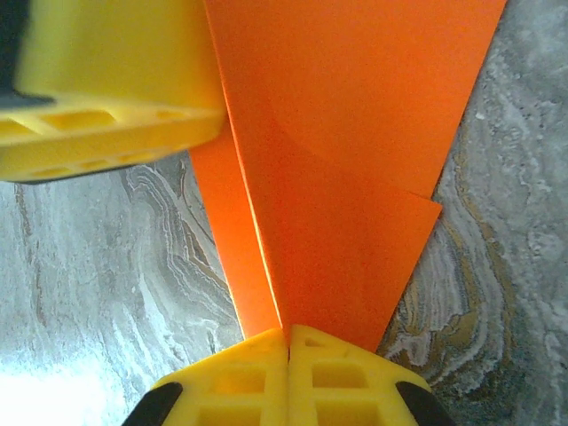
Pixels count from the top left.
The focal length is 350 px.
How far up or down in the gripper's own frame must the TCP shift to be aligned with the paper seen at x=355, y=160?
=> up by 4.4cm
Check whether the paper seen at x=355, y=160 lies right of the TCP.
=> yep
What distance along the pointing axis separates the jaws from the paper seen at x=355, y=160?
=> 2.5cm
